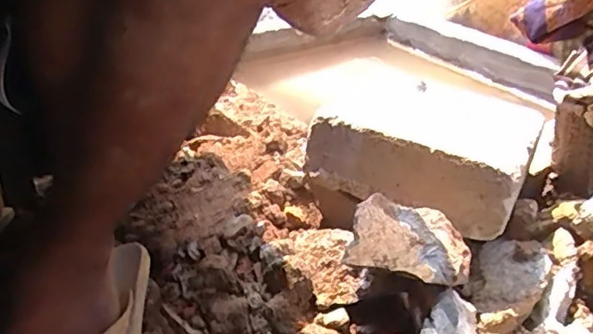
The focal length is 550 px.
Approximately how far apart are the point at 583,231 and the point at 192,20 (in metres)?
0.457

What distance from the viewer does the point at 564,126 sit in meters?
0.647

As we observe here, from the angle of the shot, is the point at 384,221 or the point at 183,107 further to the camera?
the point at 384,221

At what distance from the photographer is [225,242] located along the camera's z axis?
1.813 ft

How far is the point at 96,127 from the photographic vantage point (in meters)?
0.326

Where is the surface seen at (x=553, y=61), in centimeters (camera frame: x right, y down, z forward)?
(50.9, -21.0, 109.5)

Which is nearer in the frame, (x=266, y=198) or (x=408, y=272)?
(x=408, y=272)

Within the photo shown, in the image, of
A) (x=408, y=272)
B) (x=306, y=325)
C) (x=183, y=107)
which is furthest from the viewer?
(x=306, y=325)

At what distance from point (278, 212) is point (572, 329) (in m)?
0.295

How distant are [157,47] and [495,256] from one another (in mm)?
404

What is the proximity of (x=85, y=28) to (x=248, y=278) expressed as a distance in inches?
12.51

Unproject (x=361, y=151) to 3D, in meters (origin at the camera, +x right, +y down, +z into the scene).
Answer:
(0.062, -0.015, 0.527)

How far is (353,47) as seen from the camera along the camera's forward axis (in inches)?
49.92

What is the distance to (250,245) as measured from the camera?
1.795 feet

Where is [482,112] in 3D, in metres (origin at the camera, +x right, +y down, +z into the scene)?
(0.404, -0.119, 1.203)

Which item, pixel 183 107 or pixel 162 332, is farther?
pixel 162 332

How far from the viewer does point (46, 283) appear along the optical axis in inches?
17.78

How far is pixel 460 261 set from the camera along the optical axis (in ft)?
1.436

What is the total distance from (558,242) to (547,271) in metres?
0.055

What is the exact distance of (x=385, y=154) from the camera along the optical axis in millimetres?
515

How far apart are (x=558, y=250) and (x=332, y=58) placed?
0.847 m

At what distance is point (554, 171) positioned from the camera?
0.678m

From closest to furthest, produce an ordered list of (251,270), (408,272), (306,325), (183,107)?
(183,107) < (408,272) < (306,325) < (251,270)
